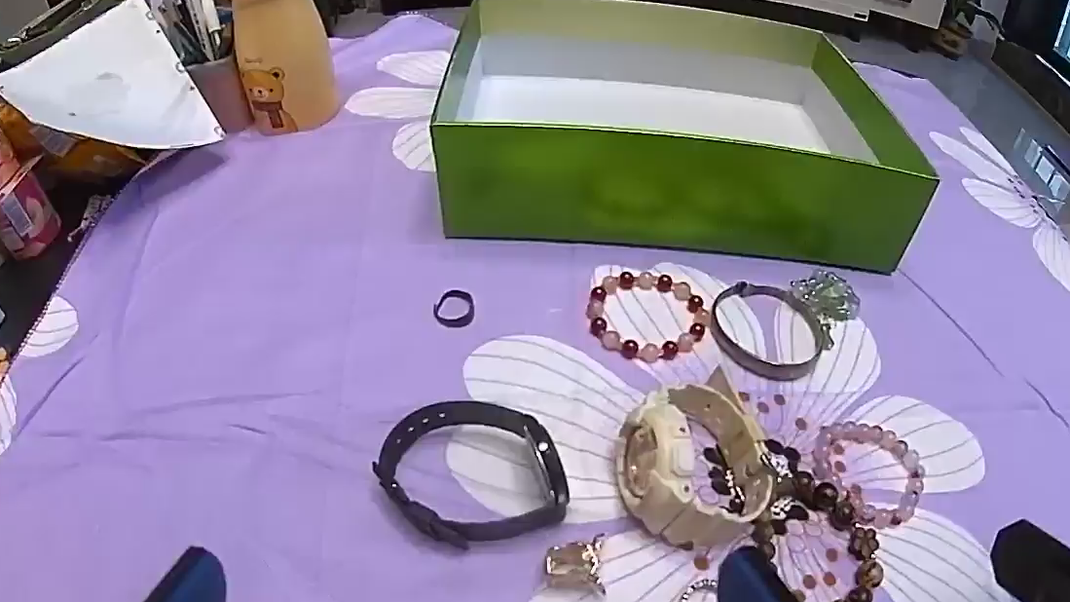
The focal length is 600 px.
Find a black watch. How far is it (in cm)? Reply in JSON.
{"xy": [465, 409], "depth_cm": 24.5}
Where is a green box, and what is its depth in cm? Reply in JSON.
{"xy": [811, 164], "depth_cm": 24.9}
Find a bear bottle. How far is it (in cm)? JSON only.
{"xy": [281, 40], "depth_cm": 35.7}
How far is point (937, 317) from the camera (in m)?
0.276
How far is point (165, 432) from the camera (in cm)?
26.1
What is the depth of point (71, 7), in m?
0.408
